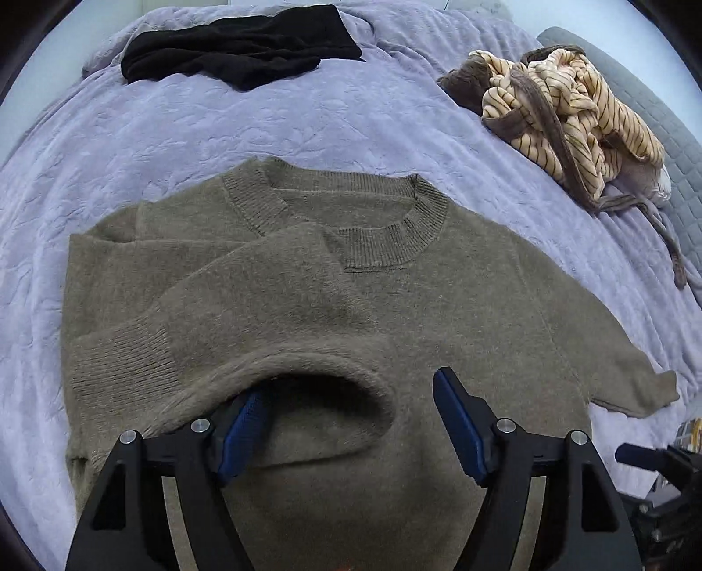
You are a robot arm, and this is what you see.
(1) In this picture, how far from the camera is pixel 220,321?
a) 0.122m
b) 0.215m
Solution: a
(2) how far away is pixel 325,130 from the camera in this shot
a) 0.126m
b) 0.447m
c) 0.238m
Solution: c
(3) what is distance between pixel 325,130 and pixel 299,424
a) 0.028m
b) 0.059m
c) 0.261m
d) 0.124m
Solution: c
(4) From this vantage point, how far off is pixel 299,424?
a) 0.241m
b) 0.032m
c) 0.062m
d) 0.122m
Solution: d
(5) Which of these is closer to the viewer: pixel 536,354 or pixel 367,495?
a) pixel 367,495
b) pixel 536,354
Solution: a
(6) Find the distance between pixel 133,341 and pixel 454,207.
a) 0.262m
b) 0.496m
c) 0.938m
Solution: a
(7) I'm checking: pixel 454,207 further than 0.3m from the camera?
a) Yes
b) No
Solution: b
